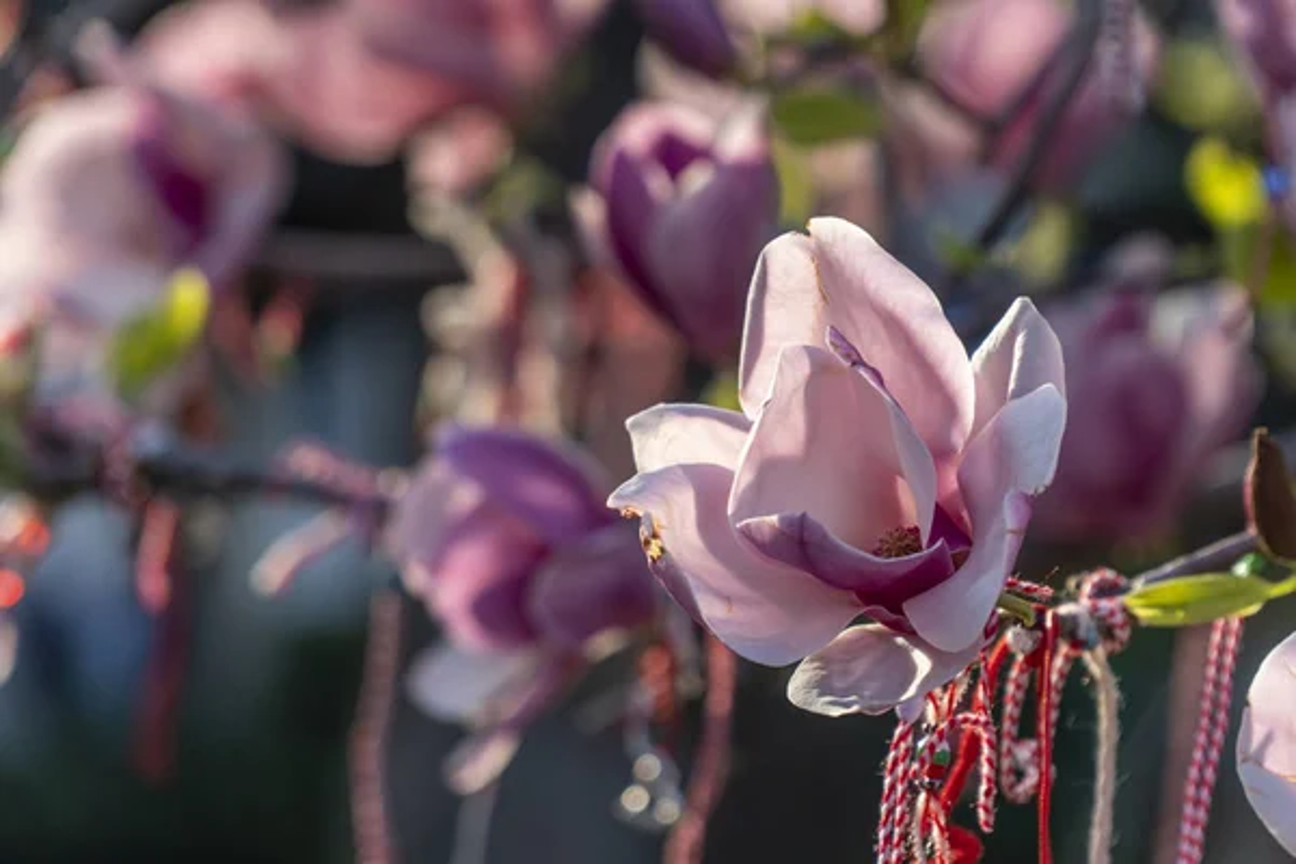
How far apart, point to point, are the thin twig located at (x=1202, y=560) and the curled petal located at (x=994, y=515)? 84 mm.
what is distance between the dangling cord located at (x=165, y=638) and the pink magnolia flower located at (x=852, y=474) 492 mm.
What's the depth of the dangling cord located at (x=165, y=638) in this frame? 1043 mm.
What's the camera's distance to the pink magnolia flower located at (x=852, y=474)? 618 mm.
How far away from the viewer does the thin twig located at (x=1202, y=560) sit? 647 mm.
